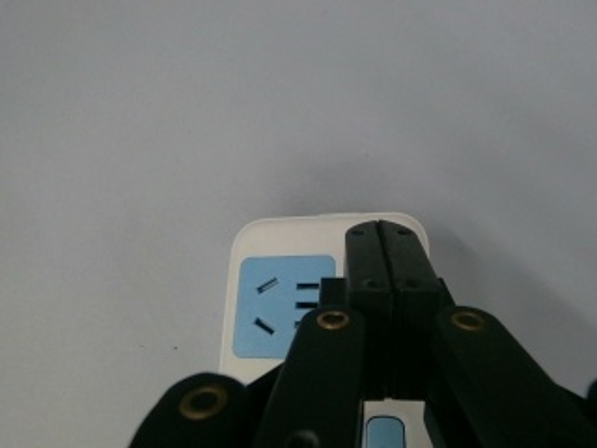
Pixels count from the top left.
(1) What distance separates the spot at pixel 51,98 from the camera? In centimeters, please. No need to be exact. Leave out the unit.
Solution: 25
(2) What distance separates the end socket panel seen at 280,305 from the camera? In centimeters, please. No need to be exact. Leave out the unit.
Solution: 14
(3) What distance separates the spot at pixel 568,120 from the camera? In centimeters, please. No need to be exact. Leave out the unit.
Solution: 16
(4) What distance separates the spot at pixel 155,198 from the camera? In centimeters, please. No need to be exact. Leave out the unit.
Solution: 20
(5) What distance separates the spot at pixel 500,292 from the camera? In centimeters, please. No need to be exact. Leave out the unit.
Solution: 14
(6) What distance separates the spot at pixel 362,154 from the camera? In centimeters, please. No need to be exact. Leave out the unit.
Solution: 18
